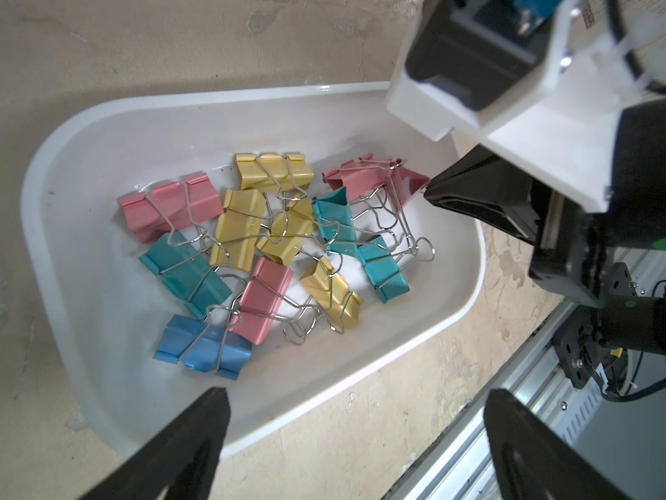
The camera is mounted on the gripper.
> what length is the binder clips
Measure in centimeters.
5.0 centimeters end to end.
> Width of the binder clips please. Measure in centimeters.
2.8 centimeters, roughly.
> Which is nearest the camera out of the storage box and the binder clips?
It looks like the storage box is nearer.
